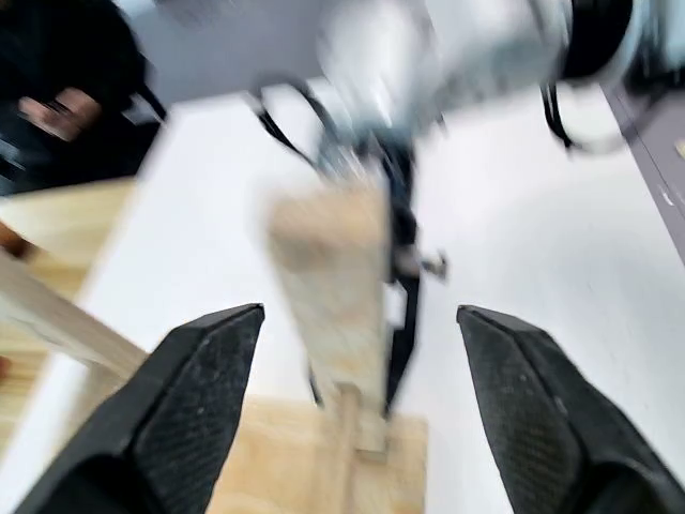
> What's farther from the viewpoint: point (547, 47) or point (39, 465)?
point (39, 465)
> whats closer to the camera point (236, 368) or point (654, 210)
point (236, 368)
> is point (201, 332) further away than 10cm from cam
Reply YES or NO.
NO
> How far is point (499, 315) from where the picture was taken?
8.6cm
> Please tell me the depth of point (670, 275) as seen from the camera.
26.3cm
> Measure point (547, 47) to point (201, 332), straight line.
21.2cm
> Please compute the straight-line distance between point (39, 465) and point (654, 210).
60.6cm
